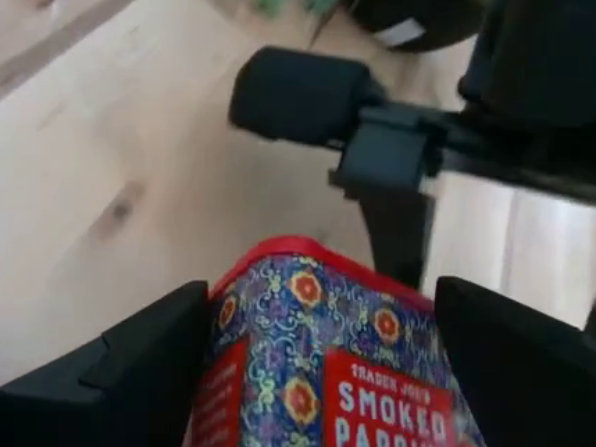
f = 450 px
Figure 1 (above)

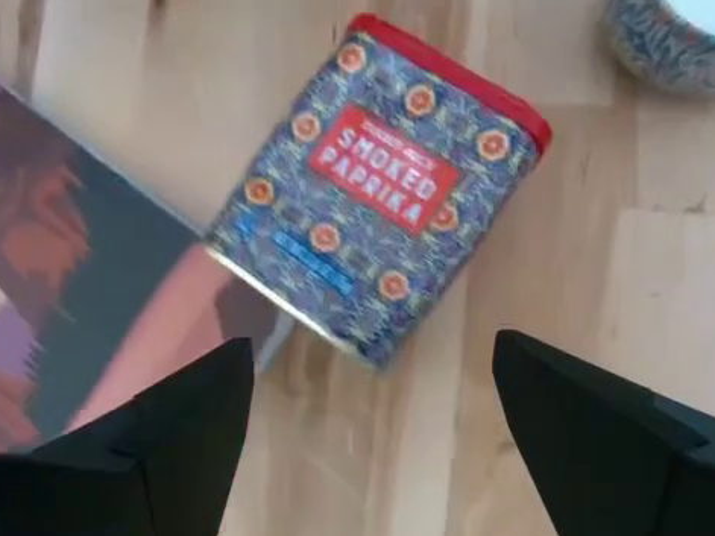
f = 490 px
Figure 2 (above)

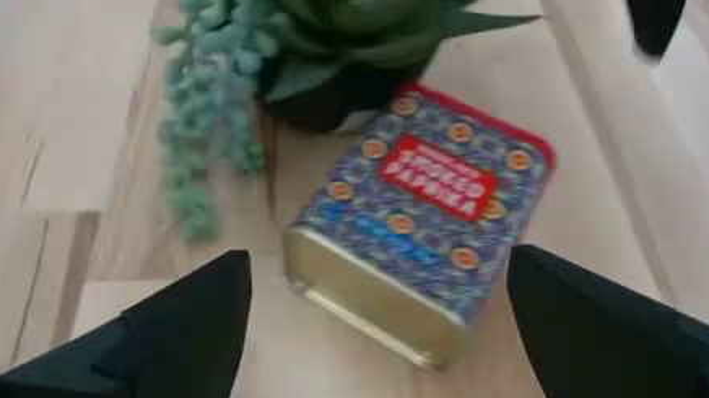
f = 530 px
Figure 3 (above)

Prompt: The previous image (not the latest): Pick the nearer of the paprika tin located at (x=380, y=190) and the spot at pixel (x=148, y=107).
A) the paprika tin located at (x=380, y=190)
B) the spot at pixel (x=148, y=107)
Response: A

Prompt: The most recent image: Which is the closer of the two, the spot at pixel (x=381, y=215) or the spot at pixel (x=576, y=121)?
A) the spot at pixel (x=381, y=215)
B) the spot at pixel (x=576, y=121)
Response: A

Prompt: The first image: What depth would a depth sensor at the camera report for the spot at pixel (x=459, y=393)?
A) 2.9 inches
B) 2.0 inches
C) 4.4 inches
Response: C

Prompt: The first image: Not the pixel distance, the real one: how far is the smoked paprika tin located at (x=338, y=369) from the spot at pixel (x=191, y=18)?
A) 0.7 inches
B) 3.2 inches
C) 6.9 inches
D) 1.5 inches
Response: C

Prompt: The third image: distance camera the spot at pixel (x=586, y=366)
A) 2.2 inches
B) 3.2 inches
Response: B

